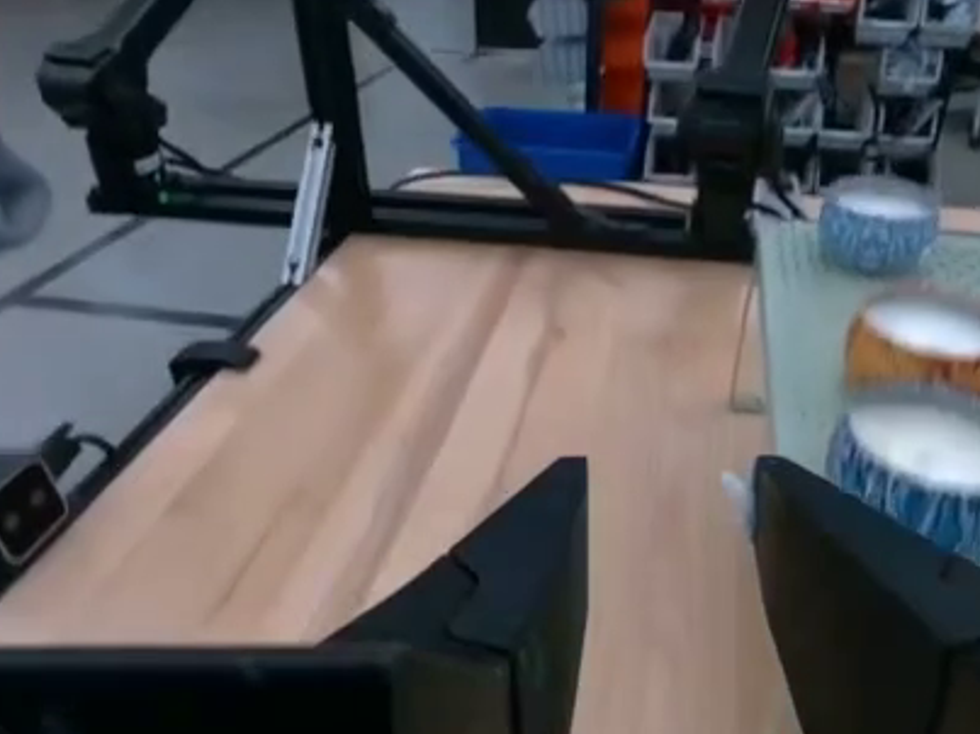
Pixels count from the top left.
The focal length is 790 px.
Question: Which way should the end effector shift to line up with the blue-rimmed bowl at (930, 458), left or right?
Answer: Pretty sure it's right.

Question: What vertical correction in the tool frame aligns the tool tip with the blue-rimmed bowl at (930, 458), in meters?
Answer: It's 0.058 meters down in the gripper's frame.

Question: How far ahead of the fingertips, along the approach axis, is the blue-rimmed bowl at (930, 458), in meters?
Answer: 0.117 meters more.

